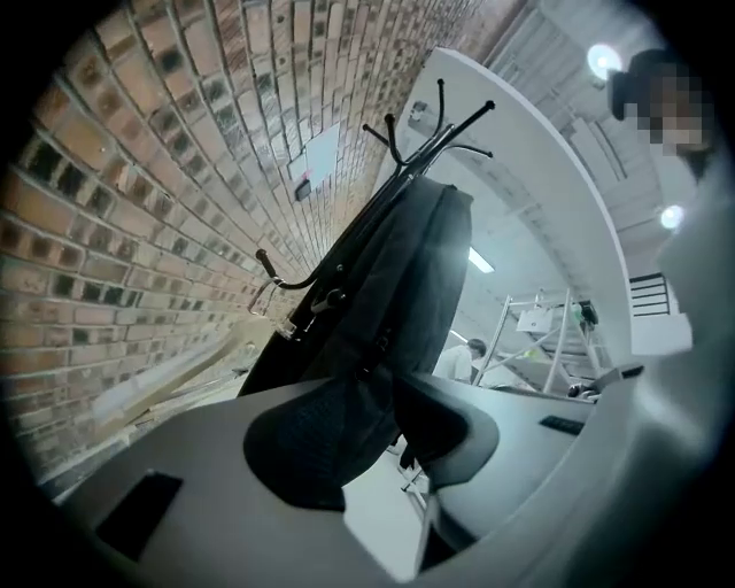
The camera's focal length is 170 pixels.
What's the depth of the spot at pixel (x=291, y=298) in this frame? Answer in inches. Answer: 67.0 in
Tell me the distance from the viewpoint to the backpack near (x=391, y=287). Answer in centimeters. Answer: 13.2 cm
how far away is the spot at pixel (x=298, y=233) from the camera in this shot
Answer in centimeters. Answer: 97.5 cm
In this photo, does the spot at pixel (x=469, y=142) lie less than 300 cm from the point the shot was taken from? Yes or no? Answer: yes
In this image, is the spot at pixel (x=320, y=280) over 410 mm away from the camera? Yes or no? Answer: no
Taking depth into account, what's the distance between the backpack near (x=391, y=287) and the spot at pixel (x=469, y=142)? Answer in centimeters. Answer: 189.4 cm
